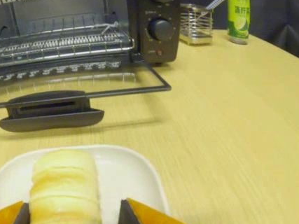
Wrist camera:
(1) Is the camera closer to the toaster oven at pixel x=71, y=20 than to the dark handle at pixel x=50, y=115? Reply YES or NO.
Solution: NO.
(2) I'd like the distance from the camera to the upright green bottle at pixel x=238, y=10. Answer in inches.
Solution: Estimated at 19.8 inches.
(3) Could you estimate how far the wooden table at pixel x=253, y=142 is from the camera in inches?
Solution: The camera is 9.2 inches from the wooden table at pixel x=253, y=142.
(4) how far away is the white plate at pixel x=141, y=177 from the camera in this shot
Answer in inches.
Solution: Estimated at 7.1 inches.
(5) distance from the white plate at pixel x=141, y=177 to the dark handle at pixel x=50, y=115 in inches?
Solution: Best guess: 4.3 inches.
